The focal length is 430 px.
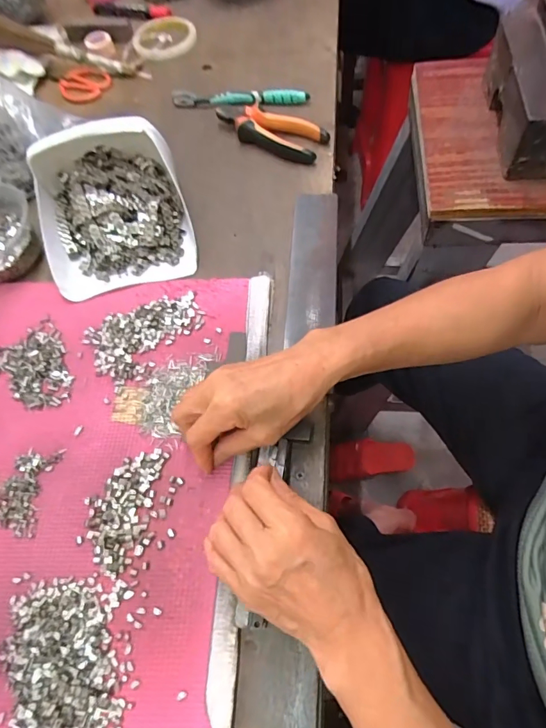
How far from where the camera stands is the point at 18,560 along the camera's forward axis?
0.358 m

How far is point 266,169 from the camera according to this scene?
21.32 inches

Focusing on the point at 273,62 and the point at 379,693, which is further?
the point at 273,62

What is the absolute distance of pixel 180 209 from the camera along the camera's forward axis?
494mm

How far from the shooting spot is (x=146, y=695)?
11.93 inches

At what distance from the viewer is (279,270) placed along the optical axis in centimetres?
46.6

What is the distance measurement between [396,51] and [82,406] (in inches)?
44.77

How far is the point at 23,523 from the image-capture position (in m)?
0.368

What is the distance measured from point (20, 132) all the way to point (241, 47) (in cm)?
34.1

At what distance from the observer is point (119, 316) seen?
0.447m

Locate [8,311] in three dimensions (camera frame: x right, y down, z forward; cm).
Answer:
(-27.6, -5.5, 47.3)

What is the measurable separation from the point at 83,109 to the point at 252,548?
2.166 feet

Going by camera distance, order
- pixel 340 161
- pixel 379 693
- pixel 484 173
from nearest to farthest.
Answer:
pixel 379 693
pixel 484 173
pixel 340 161

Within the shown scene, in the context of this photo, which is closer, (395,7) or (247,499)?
(247,499)

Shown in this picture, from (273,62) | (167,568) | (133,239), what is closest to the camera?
(167,568)

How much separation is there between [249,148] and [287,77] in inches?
7.49

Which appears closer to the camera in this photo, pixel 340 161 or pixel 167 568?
pixel 167 568

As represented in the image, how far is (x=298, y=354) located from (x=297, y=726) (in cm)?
26.0

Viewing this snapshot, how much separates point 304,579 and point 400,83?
1.169 meters

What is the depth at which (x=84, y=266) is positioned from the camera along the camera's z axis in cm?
48.1

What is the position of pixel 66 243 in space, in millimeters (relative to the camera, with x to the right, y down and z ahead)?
(-225, -131, 492)

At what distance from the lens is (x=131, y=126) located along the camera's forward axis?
46.5 cm

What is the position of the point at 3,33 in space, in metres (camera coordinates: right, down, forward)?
(-0.381, -0.469, 0.650)
